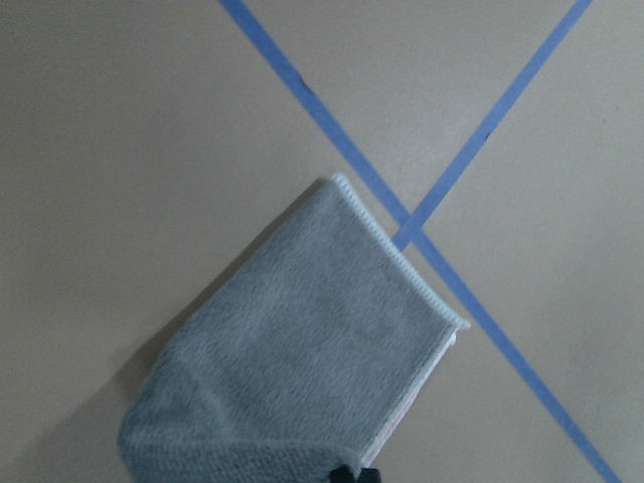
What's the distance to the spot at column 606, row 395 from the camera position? 33.9 cm
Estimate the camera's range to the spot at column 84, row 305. 19.2 cm
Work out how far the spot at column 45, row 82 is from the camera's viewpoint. 18.9 cm
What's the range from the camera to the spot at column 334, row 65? 24.8 cm
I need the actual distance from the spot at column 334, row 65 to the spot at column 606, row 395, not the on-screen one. 30.1 cm
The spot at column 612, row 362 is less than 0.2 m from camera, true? no
